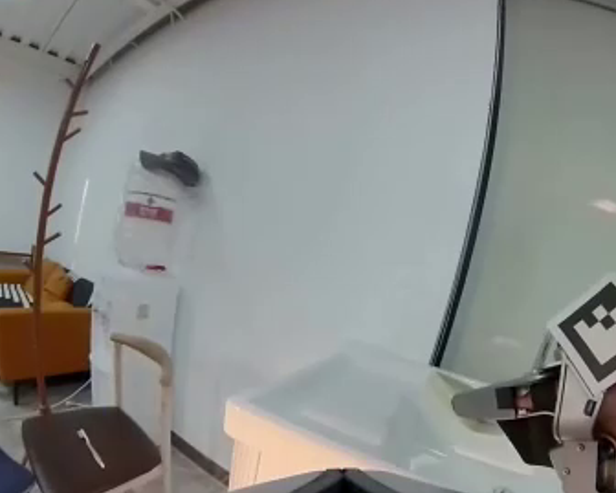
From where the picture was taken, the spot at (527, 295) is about 704mm away.
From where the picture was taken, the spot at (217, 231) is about 1155mm away.
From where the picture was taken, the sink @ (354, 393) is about 486mm away.
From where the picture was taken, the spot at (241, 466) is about 337mm away.
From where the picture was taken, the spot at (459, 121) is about 778mm away.
